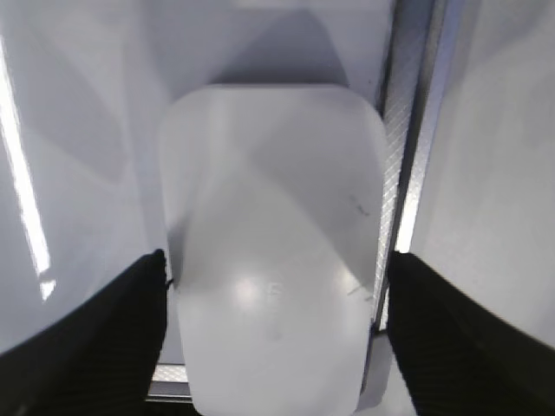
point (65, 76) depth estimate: 13.5 cm
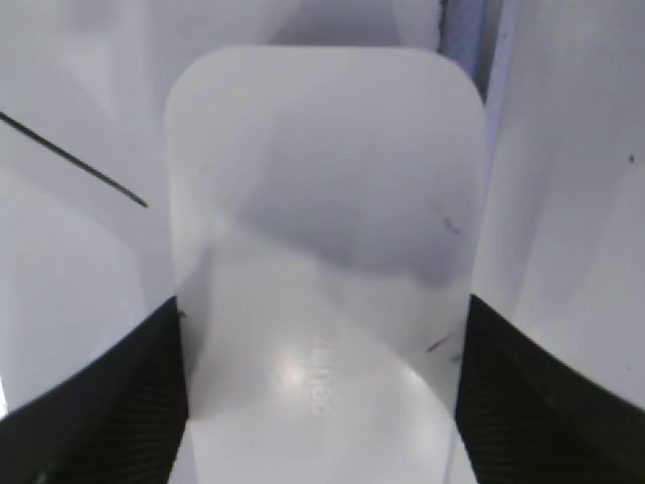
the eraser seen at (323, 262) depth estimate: 10.1 cm
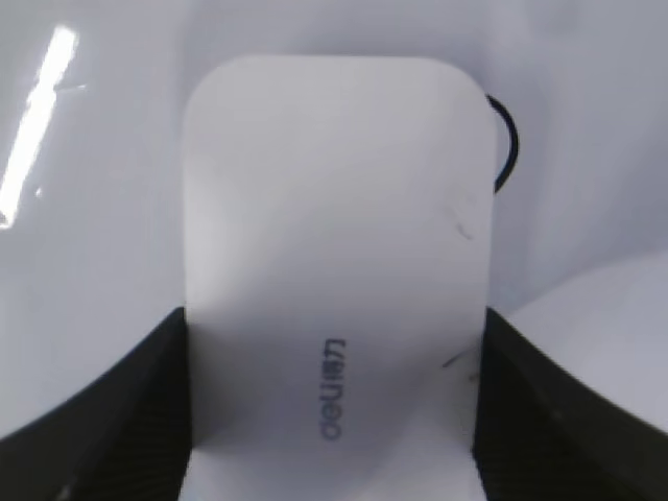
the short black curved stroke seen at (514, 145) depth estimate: 13.1 cm
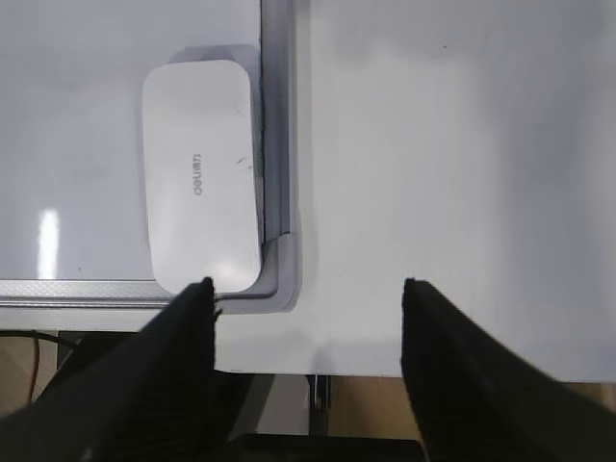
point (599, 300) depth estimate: 29.2 cm
